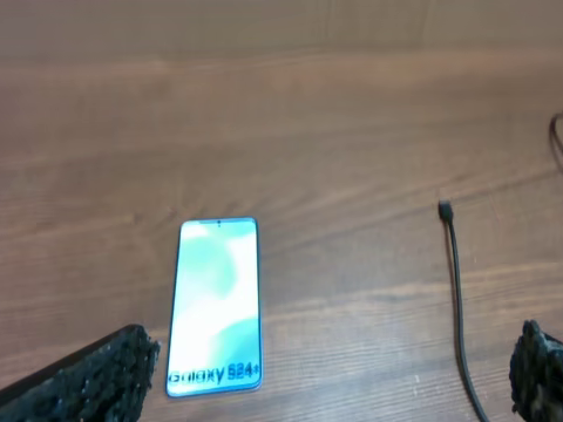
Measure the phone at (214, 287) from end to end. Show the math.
Actual size ≈ 15.6 cm
Opposite edges: (214, 219), (214, 392)
Apparent size = 392 - 219 = 173 px
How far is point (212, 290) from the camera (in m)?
0.339
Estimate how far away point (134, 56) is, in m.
0.509
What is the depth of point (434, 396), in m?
0.319
